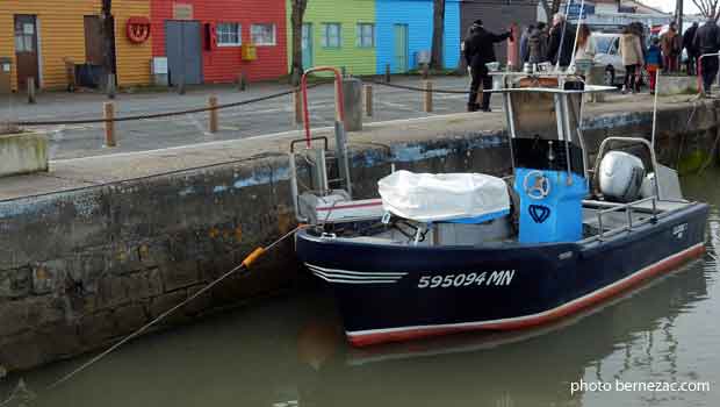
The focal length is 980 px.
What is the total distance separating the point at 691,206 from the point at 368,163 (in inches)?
150

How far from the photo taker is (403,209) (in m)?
8.48

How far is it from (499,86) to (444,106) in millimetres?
9963

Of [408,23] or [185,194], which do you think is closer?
[185,194]

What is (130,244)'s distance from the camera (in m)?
8.91

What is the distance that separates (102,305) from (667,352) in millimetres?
5036

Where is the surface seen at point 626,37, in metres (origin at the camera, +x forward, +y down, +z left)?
(21.44, -3.62, -5.83)

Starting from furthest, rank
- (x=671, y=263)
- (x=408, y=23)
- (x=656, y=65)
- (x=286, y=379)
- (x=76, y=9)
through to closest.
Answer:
(x=408, y=23)
(x=76, y=9)
(x=656, y=65)
(x=671, y=263)
(x=286, y=379)

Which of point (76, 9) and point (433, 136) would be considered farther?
point (76, 9)

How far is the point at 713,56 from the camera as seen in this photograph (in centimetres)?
1981

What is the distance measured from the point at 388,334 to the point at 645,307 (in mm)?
3089

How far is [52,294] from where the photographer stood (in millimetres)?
8266

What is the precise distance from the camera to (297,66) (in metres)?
32.0

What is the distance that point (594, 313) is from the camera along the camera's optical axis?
989 cm

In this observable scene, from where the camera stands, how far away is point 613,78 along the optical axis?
94.4 feet

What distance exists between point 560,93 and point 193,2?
2458 centimetres

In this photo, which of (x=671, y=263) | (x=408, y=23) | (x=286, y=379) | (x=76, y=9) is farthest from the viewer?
(x=408, y=23)

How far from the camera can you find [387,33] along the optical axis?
39.1m

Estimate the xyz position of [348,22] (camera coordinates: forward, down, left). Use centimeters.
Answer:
(3734, -688, 42)

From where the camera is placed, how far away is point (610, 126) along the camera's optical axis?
1602 cm

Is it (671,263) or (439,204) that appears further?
(671,263)

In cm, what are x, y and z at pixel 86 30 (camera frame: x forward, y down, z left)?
(2967, -522, 828)

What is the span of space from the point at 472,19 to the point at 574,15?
23.2 feet
